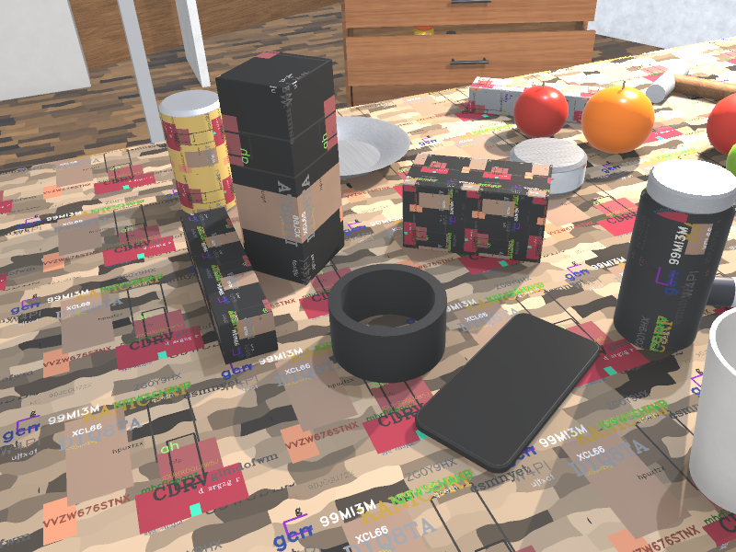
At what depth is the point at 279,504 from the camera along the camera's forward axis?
0.443 meters

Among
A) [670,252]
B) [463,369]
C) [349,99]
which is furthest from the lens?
[349,99]

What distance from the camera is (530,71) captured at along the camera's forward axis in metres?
2.121

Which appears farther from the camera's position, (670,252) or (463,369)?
(463,369)

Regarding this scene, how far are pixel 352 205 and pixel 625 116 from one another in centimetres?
33.1

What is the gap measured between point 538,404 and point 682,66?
73.2 centimetres

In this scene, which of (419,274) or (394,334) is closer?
(394,334)

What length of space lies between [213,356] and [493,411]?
23.1 centimetres

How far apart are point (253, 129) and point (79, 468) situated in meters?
0.290

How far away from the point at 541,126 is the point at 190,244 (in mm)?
465

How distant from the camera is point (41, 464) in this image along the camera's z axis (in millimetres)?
477

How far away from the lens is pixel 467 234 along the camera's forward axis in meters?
0.655

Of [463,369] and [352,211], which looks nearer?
[463,369]

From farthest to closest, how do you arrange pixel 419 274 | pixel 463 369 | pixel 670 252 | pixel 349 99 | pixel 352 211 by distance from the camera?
1. pixel 349 99
2. pixel 352 211
3. pixel 419 274
4. pixel 463 369
5. pixel 670 252

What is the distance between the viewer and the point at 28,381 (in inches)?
21.49

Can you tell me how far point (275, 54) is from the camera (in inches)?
23.38

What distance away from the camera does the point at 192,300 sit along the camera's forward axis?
62.5 centimetres

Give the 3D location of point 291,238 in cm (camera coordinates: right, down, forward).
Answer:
(-6.9, -3.3, 61.2)

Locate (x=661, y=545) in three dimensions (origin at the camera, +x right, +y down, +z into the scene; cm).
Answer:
(17.6, 16.2, 40.9)

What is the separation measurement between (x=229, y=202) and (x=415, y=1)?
152.6 cm

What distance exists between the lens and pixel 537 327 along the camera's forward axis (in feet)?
1.851

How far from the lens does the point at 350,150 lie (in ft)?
2.830

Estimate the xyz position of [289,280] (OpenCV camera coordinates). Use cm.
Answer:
(-7.4, 0.4, 64.4)
